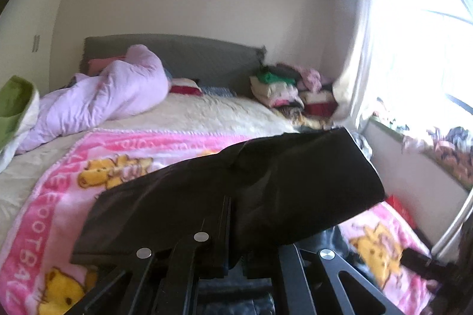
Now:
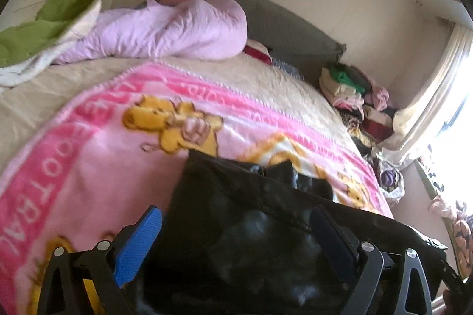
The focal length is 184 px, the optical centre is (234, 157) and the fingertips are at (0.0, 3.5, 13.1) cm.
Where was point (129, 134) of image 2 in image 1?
[85, 191]
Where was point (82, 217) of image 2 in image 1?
[65, 252]
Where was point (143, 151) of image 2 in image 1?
[96, 200]
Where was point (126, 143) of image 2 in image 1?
[84, 197]
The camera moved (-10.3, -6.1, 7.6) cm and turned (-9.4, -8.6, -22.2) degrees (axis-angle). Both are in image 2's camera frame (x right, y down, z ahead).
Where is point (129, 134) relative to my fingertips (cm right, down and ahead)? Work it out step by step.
Match in image 1: (85, 191)
Lens distortion: too large to triangulate
Depth ≈ 28.3 cm
Right of the camera ≈ -18.5 cm
Down from the camera ≈ -4.1 cm
From the fingertips = (right, down, depth) - fingertips = (-18.5, -4.1, 28.3) - (0.0, 3.5, 13.1) = (-18.5, -7.6, 15.2) cm
Between the fingers? no
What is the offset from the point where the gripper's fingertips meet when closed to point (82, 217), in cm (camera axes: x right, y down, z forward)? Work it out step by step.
Match in image 1: (65, 252)
Lens distortion: too large to triangulate
Depth ≈ 15.6 cm
Right of the camera ≈ -18.4 cm
Down from the camera ≈ 7.2 cm
From the fingertips = (right, down, depth) - fingertips = (-18.4, 7.2, 15.6) - (0.0, 3.5, 13.1) = (-18.4, 3.7, 2.5) cm
Between the fingers? no
